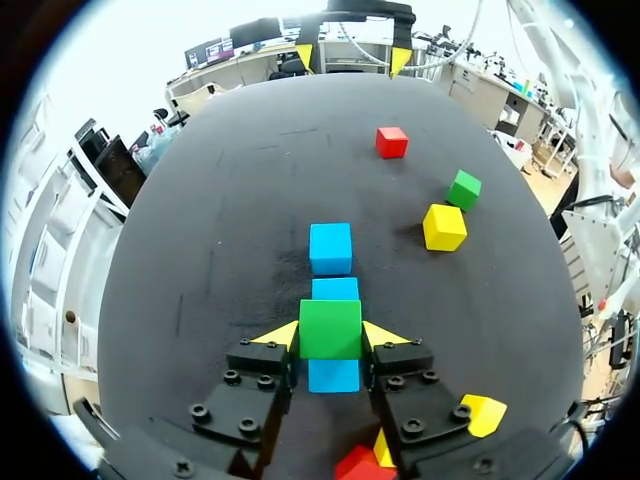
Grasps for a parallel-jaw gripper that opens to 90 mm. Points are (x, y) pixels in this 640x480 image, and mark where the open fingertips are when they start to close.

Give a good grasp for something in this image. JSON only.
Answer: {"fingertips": [[300, 256], [363, 254]]}

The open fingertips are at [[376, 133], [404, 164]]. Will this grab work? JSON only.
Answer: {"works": true}

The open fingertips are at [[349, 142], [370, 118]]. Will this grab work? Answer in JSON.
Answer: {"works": false, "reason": "misses"}

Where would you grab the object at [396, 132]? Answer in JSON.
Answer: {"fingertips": [[358, 143], [420, 157]]}

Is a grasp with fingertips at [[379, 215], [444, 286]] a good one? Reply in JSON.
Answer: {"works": false, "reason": "misses"}

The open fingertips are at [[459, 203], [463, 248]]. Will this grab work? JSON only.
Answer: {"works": false, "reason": "slips"}

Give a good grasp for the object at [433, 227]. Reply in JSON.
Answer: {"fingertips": [[416, 199], [471, 267]]}

